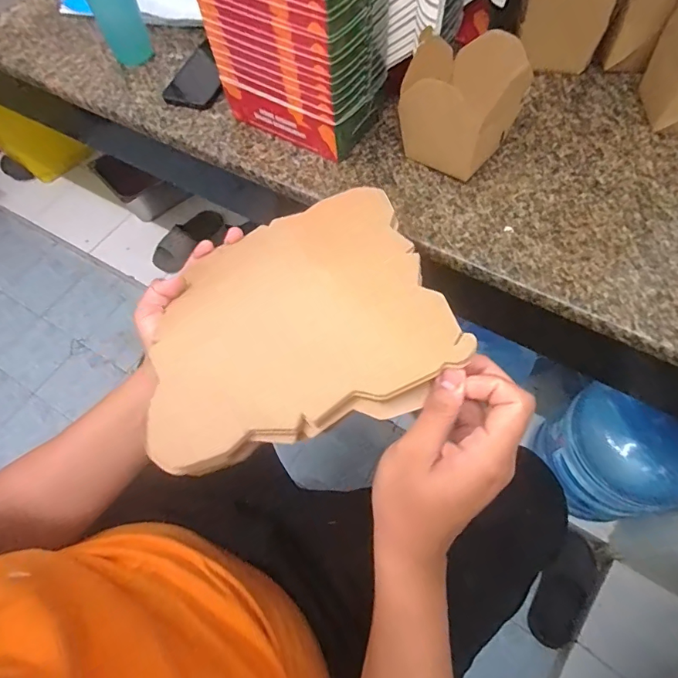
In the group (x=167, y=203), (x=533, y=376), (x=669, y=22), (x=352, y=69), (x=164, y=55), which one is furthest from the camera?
(x=167, y=203)

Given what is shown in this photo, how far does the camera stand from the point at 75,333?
141.1 cm

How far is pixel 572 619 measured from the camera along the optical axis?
96.3cm

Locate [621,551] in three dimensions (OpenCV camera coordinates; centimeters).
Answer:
(64.5, 48.6, 100.5)

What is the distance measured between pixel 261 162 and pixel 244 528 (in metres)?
0.43

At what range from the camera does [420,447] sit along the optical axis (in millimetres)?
280

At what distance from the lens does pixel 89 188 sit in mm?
1639

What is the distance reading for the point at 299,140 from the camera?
551 millimetres

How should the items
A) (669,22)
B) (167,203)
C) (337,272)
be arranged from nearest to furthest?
(337,272) < (669,22) < (167,203)

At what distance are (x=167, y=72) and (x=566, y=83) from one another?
0.57 metres

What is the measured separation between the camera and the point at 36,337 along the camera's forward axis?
1.38m

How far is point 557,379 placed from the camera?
111.4 cm

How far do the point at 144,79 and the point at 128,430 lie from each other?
521mm

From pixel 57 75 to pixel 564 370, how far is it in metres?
1.17

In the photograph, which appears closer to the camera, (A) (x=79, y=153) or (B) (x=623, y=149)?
(B) (x=623, y=149)

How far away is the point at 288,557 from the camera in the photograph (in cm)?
44.1

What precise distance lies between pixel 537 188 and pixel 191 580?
535 mm

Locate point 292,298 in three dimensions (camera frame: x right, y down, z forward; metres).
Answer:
(-0.041, -0.036, 0.386)

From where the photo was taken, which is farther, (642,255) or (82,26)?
(82,26)

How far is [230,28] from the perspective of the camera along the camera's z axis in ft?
1.53

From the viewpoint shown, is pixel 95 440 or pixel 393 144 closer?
pixel 95 440

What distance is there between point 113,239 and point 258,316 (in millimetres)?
1369

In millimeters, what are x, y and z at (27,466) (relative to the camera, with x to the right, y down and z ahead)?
(-287, 118, 405)
